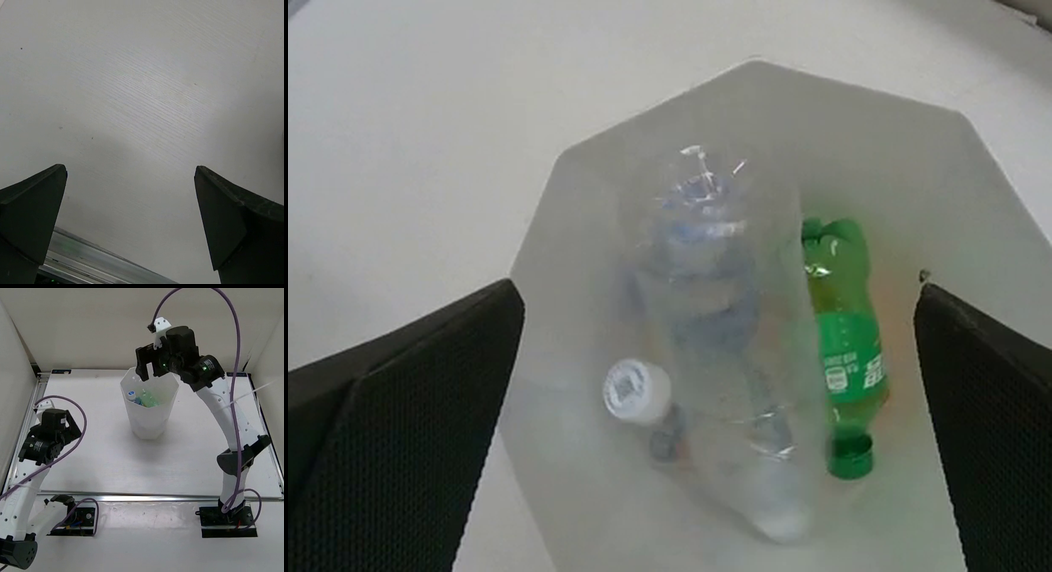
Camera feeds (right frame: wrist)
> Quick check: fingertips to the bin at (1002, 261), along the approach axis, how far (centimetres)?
7.3
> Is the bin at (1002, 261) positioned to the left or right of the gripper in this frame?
right
